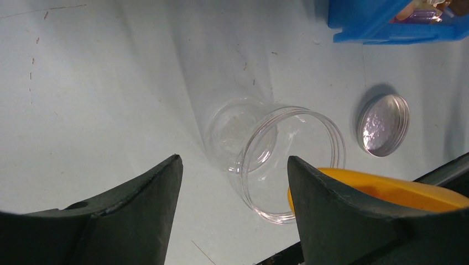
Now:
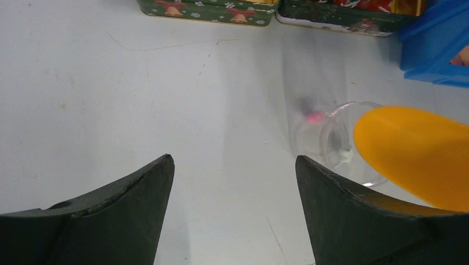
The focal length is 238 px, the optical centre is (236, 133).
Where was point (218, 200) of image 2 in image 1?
hidden
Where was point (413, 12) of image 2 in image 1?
out of view
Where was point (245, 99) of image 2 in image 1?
[126, 104]
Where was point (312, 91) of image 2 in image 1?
[223, 74]
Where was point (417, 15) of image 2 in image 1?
out of view
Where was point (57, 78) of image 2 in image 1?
out of view
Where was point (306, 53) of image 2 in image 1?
[206, 18]
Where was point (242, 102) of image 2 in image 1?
[123, 110]
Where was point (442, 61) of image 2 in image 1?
[379, 24]
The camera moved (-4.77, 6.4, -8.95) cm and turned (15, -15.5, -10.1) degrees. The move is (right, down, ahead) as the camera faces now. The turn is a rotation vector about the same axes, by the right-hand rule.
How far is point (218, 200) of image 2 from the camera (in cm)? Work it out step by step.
In image 1: hidden, so can't triangulate
Depth ~ 30.7 cm
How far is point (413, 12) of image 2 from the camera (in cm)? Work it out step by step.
In image 1: out of view, so can't triangulate
Depth ~ 29.8 cm
